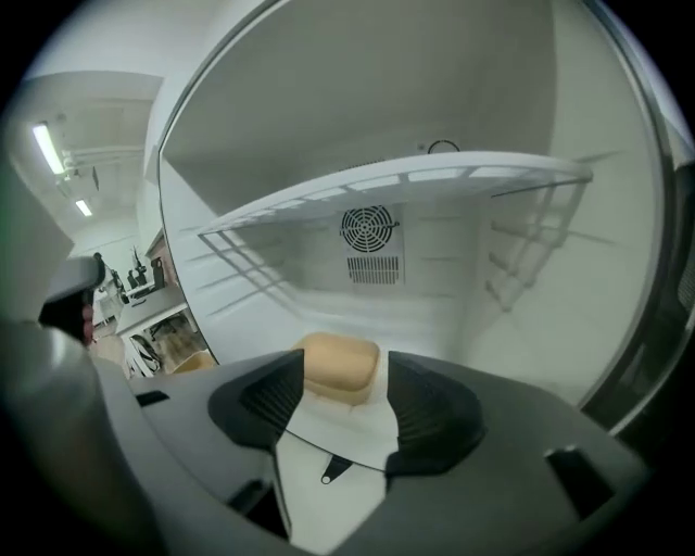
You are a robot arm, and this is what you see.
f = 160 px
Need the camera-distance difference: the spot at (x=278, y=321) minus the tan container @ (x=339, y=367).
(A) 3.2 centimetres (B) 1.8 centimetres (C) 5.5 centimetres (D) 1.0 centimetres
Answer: C
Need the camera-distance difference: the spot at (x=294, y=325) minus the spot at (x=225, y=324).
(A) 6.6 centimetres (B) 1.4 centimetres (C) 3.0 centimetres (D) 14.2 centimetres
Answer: D
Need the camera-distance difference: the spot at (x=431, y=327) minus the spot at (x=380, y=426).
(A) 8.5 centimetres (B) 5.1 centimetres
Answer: A
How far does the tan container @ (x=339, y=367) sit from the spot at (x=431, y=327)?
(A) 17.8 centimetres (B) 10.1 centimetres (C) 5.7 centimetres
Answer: A
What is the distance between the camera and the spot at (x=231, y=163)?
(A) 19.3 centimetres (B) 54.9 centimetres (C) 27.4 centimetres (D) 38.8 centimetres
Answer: A
